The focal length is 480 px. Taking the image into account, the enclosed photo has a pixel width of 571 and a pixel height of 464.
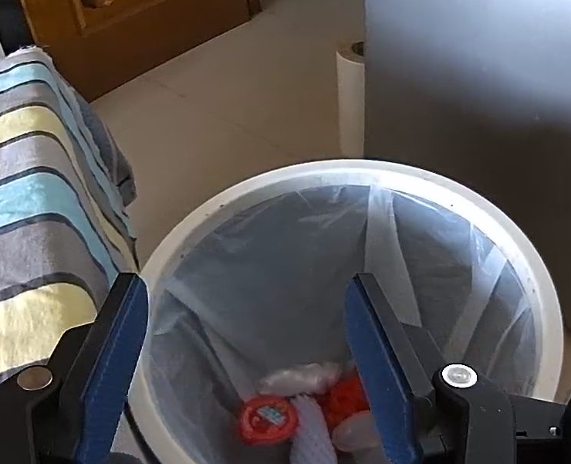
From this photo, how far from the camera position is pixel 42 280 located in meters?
0.22

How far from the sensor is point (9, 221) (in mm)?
254

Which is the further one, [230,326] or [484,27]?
[484,27]

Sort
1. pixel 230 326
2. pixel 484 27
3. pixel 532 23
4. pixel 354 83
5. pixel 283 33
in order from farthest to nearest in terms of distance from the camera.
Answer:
1. pixel 283 33
2. pixel 354 83
3. pixel 484 27
4. pixel 532 23
5. pixel 230 326

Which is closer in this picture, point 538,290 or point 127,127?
point 538,290

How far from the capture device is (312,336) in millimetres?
396

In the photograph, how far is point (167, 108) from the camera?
125.5 centimetres

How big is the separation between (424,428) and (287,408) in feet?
0.98

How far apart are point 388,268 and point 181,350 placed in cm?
16.5

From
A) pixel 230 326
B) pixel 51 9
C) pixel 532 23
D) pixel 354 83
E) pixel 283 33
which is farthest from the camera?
pixel 283 33

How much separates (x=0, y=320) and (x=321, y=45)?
4.660ft

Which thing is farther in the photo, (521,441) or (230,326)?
(230,326)

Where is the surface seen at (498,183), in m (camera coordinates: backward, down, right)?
(-0.619, -0.060, 0.299)

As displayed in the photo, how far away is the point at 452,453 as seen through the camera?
7.0 centimetres

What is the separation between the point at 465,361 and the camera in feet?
1.08

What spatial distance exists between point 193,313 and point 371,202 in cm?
14.5

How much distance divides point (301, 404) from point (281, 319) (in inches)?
2.80

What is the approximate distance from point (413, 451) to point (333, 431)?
312 mm

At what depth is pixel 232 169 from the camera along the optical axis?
1.06m

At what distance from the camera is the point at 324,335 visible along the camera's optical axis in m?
0.40

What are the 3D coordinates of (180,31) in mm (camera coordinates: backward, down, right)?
(-1423, -650, -336)

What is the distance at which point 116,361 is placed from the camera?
0.09 meters

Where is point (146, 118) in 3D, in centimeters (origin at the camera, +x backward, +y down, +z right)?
(-123.2, -30.6, -37.9)
